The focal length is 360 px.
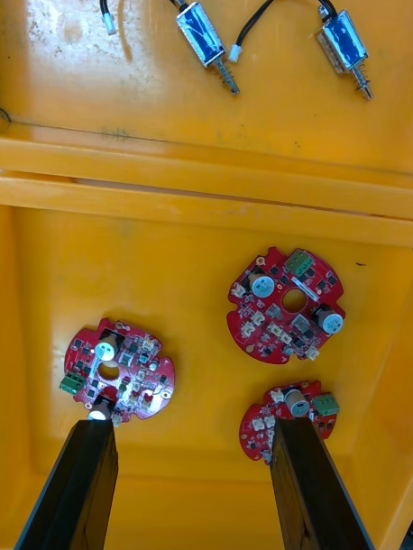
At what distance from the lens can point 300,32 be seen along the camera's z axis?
20.9 cm

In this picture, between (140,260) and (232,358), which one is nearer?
(140,260)

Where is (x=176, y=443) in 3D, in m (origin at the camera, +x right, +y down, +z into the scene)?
(-0.028, 0.156, 0.332)

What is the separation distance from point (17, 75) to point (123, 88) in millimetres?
65

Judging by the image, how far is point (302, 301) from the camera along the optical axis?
276 mm

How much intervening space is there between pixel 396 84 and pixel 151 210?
0.178 meters

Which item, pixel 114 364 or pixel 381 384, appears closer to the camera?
pixel 114 364

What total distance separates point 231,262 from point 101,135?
0.410 feet

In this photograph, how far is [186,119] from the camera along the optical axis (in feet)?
0.736

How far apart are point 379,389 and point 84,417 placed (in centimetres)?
26.2

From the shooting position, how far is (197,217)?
0.605 feet

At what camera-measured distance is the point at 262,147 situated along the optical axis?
0.767ft

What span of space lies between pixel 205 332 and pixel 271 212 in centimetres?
13.2

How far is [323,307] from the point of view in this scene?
0.275 m

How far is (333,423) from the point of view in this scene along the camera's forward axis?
0.328 metres

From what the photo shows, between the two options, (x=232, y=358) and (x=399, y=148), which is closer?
(x=399, y=148)

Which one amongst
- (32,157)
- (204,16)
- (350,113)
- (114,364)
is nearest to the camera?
(32,157)

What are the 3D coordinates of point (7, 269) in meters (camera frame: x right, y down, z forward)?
(-0.142, -0.004, 0.248)

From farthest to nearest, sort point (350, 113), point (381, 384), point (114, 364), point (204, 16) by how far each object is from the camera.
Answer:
point (381, 384) → point (114, 364) → point (350, 113) → point (204, 16)

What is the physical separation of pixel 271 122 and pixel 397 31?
90mm

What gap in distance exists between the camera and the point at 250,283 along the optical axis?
250mm

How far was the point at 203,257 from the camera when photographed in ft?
0.857

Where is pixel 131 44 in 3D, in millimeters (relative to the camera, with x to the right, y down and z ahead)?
(-45, -139, 206)
